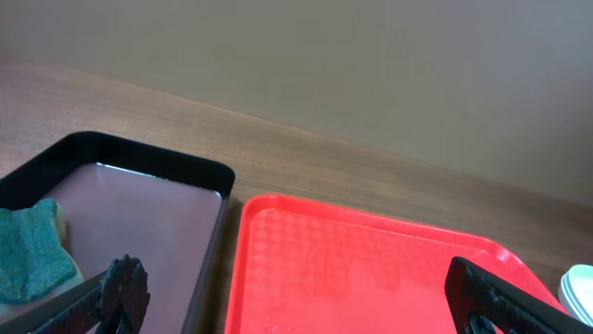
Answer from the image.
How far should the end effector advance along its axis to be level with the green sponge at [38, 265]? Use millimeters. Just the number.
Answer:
89
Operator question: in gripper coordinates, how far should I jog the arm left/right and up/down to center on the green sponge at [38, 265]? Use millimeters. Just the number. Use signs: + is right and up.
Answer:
[-185, -84]
